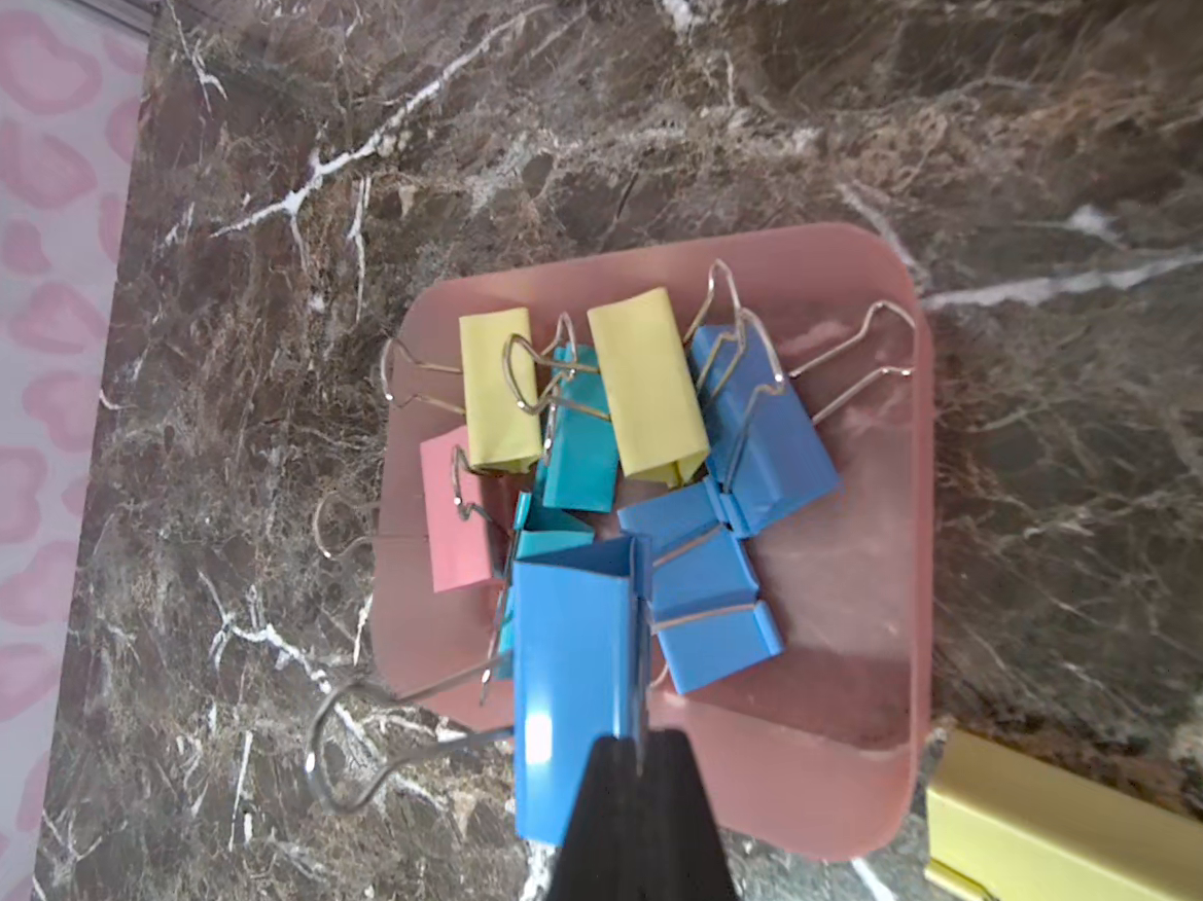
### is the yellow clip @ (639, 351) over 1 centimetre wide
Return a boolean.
true

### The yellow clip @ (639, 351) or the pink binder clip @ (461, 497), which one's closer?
the yellow clip

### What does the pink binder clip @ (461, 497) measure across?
2.8 centimetres

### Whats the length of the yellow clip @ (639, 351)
5.4 centimetres

